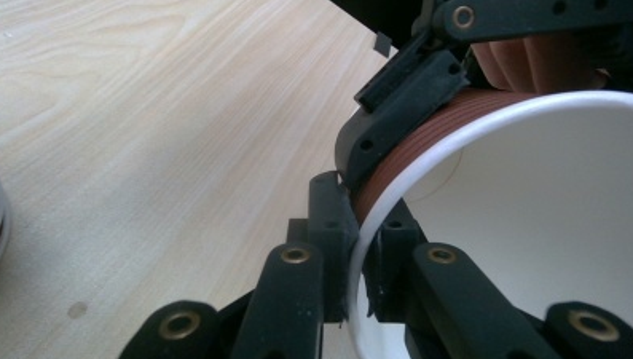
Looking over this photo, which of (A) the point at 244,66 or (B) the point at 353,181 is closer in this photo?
(B) the point at 353,181

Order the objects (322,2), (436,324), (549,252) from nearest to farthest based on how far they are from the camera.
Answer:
(436,324) → (549,252) → (322,2)

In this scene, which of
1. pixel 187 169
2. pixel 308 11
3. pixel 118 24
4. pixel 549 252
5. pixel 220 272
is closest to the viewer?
pixel 549 252

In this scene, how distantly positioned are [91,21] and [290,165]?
6.31 inches

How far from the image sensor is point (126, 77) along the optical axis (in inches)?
8.35

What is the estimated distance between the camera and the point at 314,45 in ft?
1.108

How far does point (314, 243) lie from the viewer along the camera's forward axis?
78mm

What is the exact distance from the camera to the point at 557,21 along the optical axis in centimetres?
8.2

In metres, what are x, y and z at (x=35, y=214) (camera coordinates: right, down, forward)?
(-0.123, 0.015, 0.149)

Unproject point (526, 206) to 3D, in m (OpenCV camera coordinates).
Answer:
(0.088, 0.011, 0.144)

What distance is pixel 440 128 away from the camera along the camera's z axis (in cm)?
7.7

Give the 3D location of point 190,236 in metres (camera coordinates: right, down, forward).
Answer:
(-0.065, 0.030, 0.177)

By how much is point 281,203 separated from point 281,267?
0.148 metres

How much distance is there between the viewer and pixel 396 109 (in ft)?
0.304

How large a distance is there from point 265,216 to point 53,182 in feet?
0.347

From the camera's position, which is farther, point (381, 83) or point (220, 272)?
point (220, 272)

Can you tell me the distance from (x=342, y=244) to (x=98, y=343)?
0.120m

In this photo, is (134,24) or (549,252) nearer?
(549,252)

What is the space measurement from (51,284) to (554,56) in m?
0.202

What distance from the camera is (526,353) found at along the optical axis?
0.048 meters

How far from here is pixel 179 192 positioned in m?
0.187

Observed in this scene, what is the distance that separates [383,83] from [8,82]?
195mm

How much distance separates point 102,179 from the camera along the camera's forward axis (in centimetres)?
17.1
